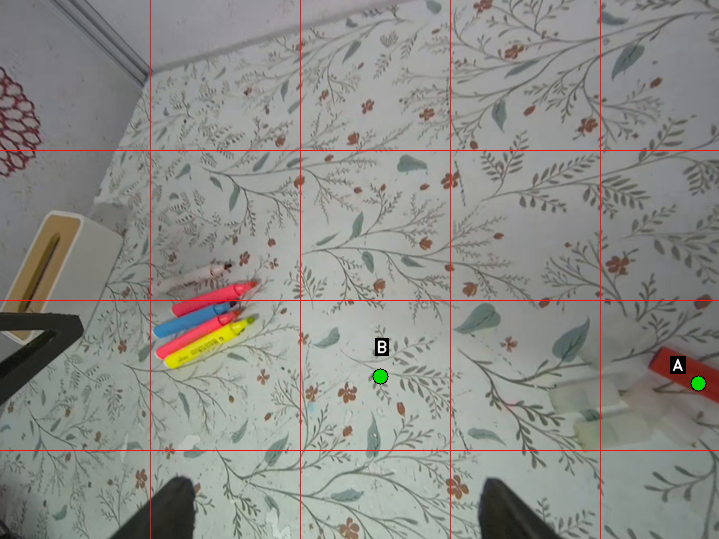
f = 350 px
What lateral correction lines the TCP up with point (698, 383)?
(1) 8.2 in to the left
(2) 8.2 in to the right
2

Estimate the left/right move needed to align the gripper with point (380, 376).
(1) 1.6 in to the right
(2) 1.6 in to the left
1

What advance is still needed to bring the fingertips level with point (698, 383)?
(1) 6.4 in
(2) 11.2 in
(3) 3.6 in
3

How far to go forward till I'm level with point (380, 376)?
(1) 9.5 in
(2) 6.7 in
2

